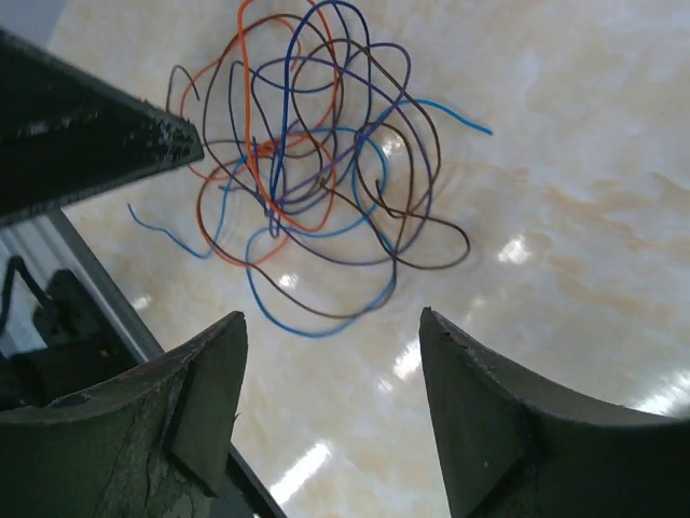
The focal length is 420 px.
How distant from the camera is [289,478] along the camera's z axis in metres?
0.292

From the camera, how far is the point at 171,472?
0.081m

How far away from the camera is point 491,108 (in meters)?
0.225

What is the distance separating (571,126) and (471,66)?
62 millimetres

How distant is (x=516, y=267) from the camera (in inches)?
8.78

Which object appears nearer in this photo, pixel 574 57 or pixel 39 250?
pixel 574 57

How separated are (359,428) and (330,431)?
21 mm

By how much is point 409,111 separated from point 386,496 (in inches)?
9.21

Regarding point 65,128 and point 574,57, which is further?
point 574,57

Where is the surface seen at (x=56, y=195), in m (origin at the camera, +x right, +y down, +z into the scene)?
(-0.092, -0.021, 0.134)

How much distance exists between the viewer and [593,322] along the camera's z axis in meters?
0.209

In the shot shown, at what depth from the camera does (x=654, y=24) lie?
19.3 cm

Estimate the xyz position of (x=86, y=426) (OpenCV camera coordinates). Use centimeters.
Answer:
(-3.3, 2.1, 5.4)

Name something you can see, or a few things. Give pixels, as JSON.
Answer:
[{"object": "cables", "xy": [314, 162]}]

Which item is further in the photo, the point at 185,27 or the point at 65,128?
the point at 185,27

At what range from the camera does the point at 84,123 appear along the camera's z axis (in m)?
0.134

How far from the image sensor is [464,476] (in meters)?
0.099

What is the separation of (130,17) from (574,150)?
1.136ft
